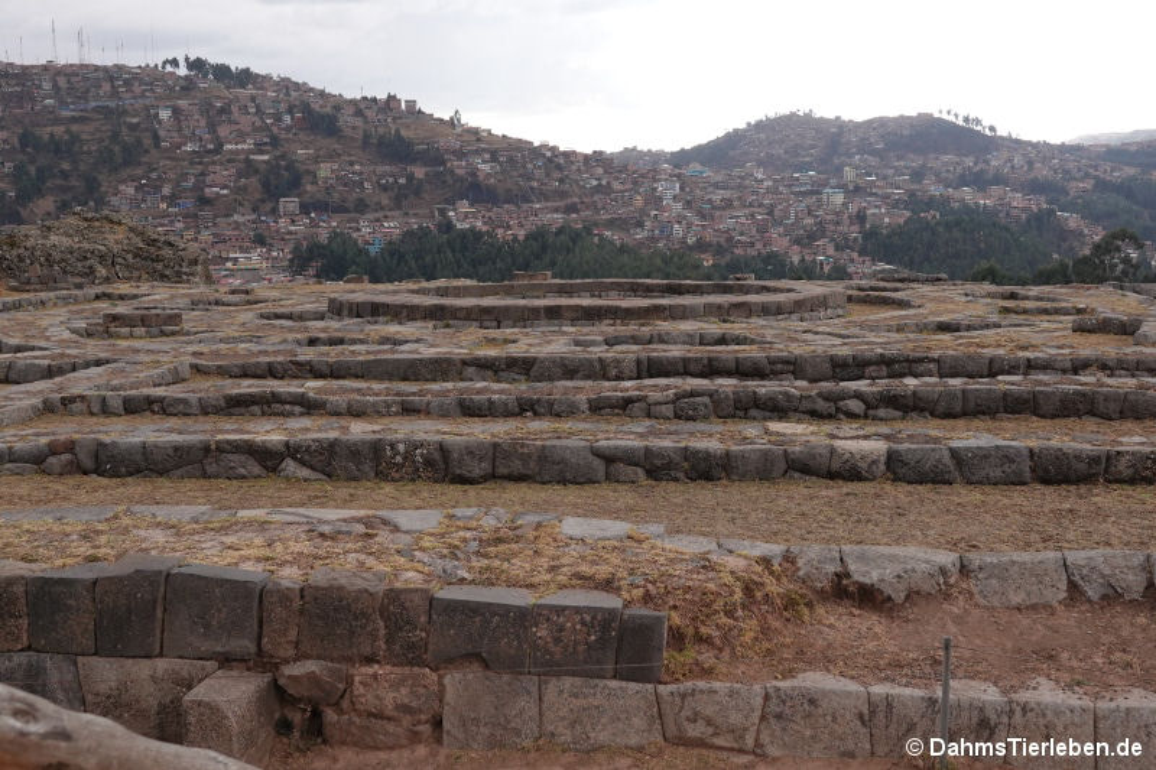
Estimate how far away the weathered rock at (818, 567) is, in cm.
606.2
